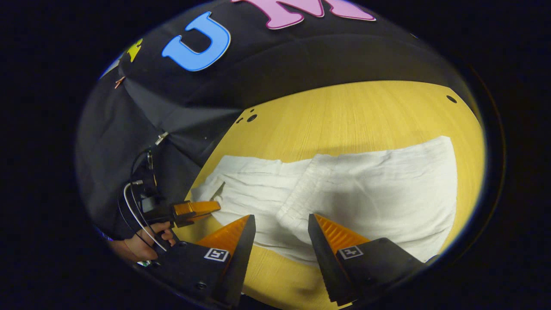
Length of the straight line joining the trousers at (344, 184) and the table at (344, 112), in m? 0.267 m
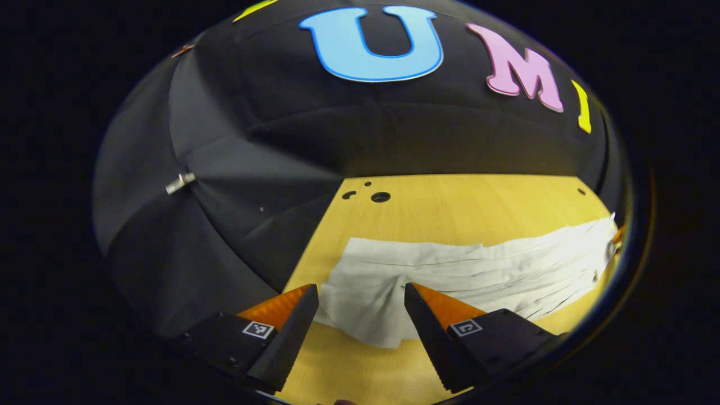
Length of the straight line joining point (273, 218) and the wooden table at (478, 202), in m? 0.653 m
